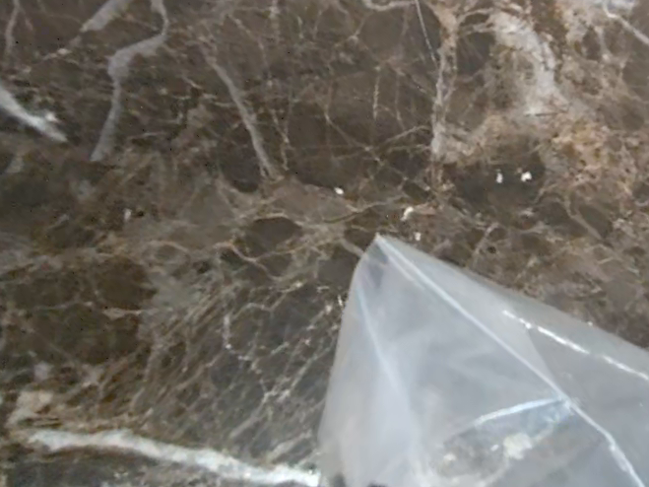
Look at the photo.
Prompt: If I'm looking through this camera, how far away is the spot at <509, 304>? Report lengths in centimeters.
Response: 18.9 centimeters

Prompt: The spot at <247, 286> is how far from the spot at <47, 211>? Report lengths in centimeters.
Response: 4.8 centimeters

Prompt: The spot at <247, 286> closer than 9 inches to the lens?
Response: yep

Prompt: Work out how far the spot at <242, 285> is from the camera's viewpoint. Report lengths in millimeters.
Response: 163 millimeters

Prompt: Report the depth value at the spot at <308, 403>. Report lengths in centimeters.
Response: 16.9 centimeters

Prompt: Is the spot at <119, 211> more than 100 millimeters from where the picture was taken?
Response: yep

